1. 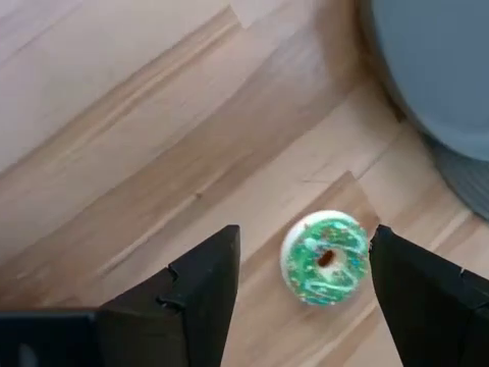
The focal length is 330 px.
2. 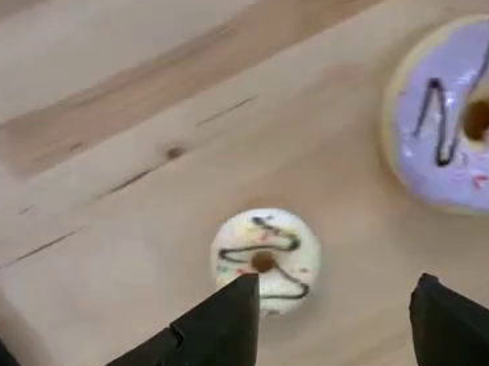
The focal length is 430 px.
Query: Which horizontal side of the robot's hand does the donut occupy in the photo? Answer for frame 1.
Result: right
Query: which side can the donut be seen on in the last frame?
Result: right
